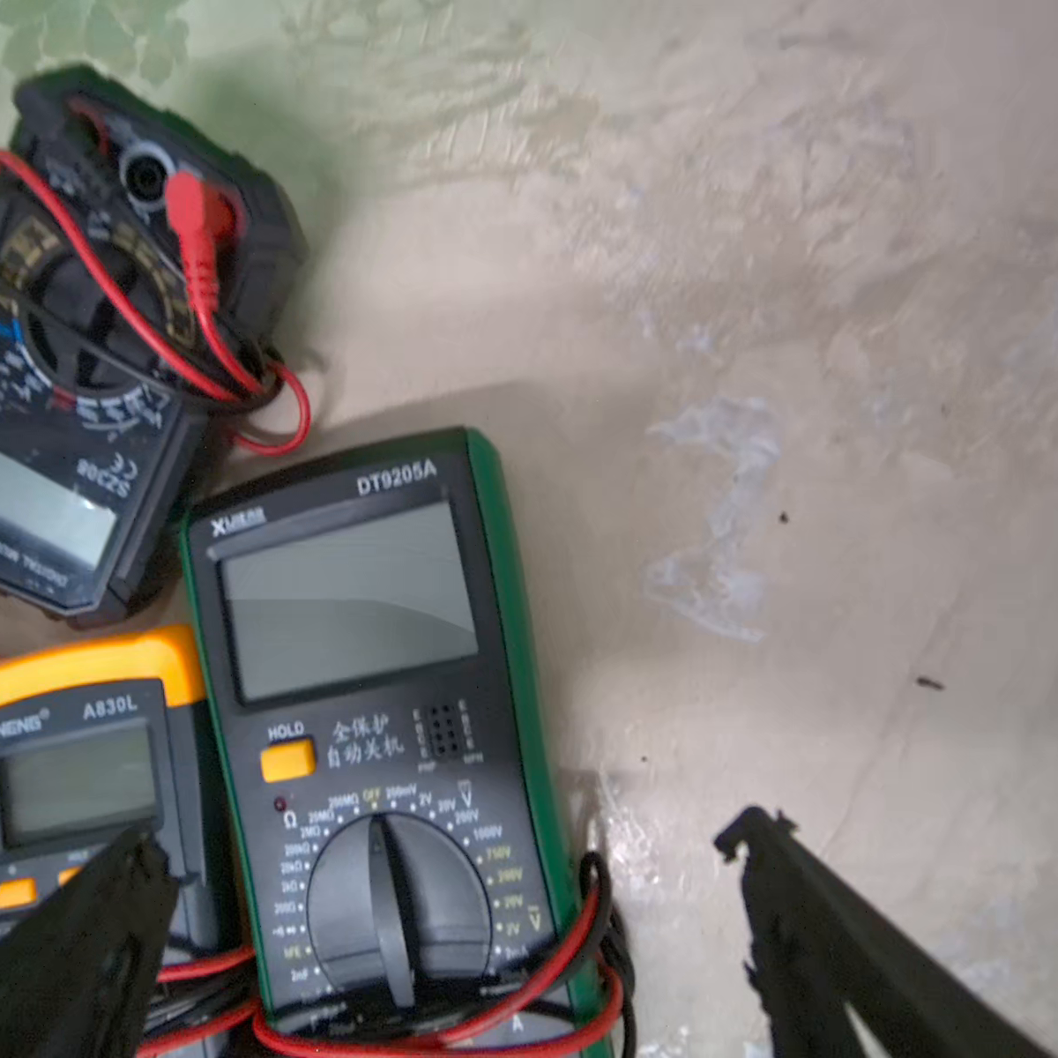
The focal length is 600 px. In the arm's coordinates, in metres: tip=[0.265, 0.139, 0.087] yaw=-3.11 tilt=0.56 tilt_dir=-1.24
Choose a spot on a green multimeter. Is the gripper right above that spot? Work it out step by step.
Green multimeter: at (352, 563)
Where the gripper would land: (487, 776)
Gap right in the image ≈ -0.034 m
Gap up in the image ≈ 0.045 m
Image right, in the arm's axes = (cos(yaw), sin(yaw)) = (cos(-3.11), sin(-3.11)) = (-1.000, -0.032)
Image up, in the arm's axes = (-sin(yaw), cos(yaw)) = (0.032, -1.000)
Move = gap right × image right + gap up × image up = -0.034 × (-1.000, -0.032) + 0.045 × (0.032, -1.000) = (0.035, -0.044) m
Target = tip + move = (0.265, 0.139) + (0.035, -0.044) = (0.300, 0.095) m
Length of the move = √(0.035² + (-0.044)²) = 0.056 m
Lined up (within 0.02 m)? 0.056 ≥ 0.02, so no
